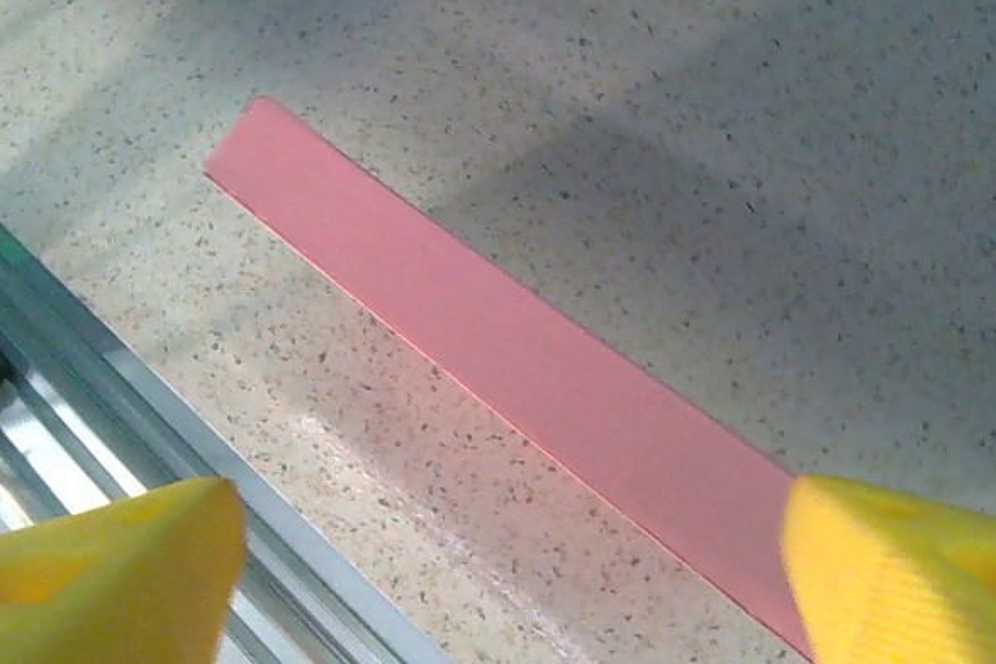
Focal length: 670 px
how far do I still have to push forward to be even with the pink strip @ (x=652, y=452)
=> ~41 millimeters
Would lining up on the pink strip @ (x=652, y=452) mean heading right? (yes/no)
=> Yes
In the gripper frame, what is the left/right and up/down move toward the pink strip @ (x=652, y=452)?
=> 31 millimeters right / 27 millimeters down
